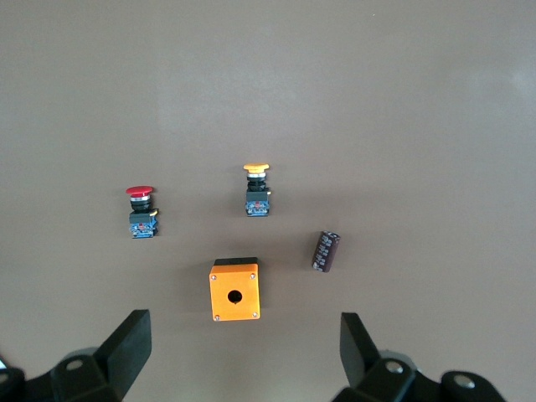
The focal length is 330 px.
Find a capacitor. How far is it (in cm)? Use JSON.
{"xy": [327, 250], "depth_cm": 51.1}
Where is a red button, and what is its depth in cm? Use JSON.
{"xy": [141, 211], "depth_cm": 49.7}
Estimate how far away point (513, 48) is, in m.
0.486
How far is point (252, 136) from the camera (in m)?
0.500
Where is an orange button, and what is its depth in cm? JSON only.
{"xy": [257, 190], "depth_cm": 49.7}
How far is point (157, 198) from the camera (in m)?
0.515
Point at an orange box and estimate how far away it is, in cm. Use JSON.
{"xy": [234, 292], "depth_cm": 50.4}
